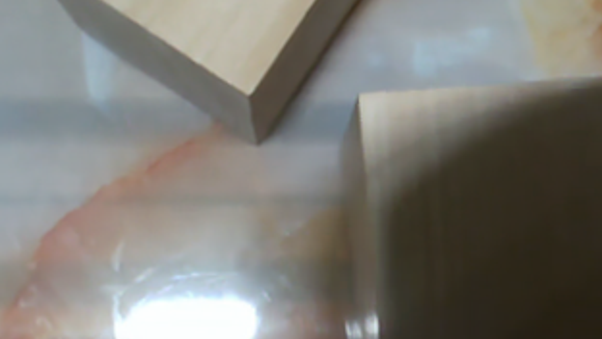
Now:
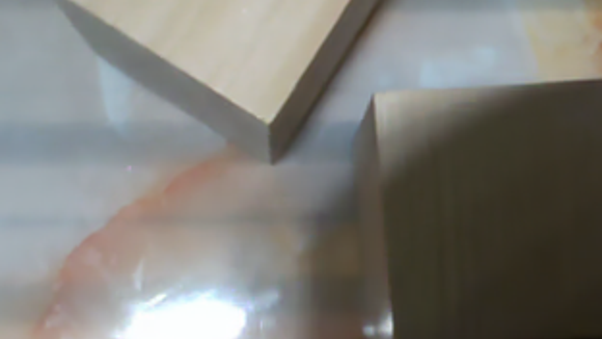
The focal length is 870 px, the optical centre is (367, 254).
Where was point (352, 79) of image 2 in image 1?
[342, 59]
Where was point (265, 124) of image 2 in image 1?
[245, 96]
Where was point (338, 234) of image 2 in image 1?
[325, 218]
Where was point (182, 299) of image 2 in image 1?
[161, 283]
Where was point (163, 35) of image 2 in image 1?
[139, 0]
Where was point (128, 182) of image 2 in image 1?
[108, 160]
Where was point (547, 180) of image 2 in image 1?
[539, 158]
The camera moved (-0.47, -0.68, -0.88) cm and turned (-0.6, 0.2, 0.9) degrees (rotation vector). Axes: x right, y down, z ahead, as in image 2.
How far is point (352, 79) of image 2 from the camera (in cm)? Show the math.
Same point in image 1: (342, 59)
Lens distortion: small
Corrected for the turn = (342, 59) rotated by (0.6, -0.2, -0.9) degrees = (336, 50)
Disparity in y = 50 − 79 = -29 px
Pixels from centre = 50 − 254 = -204 px
Depth = (focal length × move down − pixels from centre × move ahead) / disparity = (870 × (-0.68) − (-204) × (-0.88)) / (-29) = (-591.6 − 179.52) / (-29) = -771.12 / (-29) = 26.6 cm
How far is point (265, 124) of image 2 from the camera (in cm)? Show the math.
Same point in image 1: (245, 96)
Lens distortion: small
Corrected for the turn = (245, 96) rotated by (0.6, -0.2, -0.9) degrees = (239, 88)
Disparity in y = 88 − 124 = -36 px
Pixels from centre = 88 − 254 = -166 px
Depth = (focal length × move down − pixels from centre × move ahead) / disparity = (870 × (-0.68) − (-166) × (-0.88)) / (-36) = (-591.6 − 146.08) / (-36) = -737.68 / (-36) = 20.5 cm
